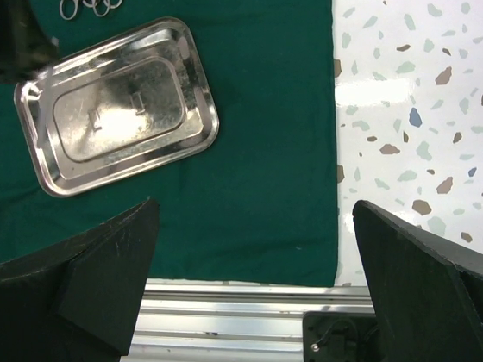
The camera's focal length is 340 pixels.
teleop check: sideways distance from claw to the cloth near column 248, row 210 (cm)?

1.1 centimeters to the left

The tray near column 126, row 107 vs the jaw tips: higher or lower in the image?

Higher

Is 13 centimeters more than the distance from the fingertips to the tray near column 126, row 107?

No

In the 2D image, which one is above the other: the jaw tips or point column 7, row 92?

Point column 7, row 92

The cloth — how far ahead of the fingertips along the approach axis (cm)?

Around 13.5 centimeters

